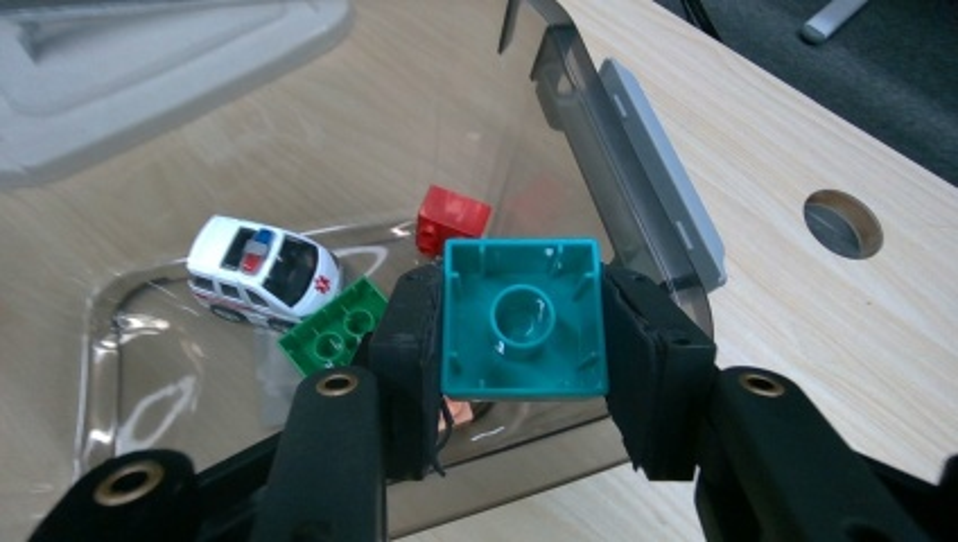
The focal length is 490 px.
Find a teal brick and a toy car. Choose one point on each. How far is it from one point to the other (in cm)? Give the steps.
Teal brick: pixel (520, 319), depth ≈ 9.7 cm
Toy car: pixel (265, 269), depth ≈ 20.8 cm
Gap in the image plane ≈ 9.9 cm
Depth gap = 20.8 - 9.7 = 11.1 cm
Total distance = √(gap in the image plane² + depth gap²) = √(9.9² + 11.1²) = 14.9 cm
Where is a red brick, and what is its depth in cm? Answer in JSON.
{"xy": [453, 217], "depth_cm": 23.1}
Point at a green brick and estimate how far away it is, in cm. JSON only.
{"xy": [335, 326], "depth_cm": 21.7}
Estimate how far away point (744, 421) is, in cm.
6.0
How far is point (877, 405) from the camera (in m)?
0.253
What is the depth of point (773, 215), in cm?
29.9
